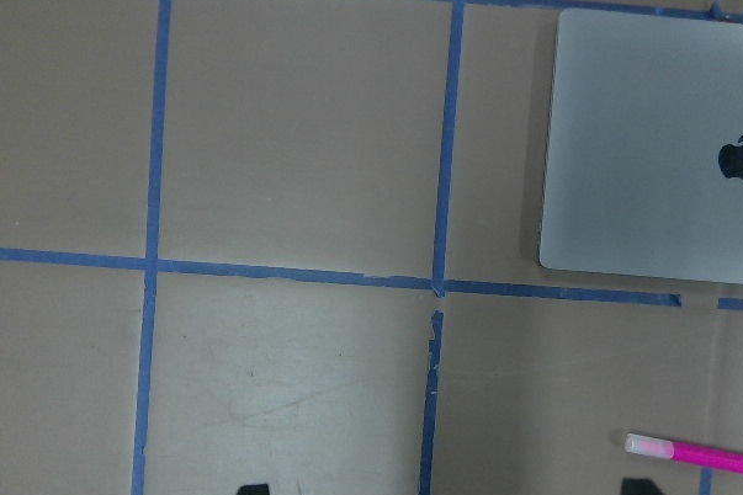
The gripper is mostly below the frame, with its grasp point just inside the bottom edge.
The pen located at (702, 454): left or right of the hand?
right
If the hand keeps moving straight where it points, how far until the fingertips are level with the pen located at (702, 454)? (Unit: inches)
12.0
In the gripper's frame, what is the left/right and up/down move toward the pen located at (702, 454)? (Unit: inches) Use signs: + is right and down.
[9.6, 4.5]
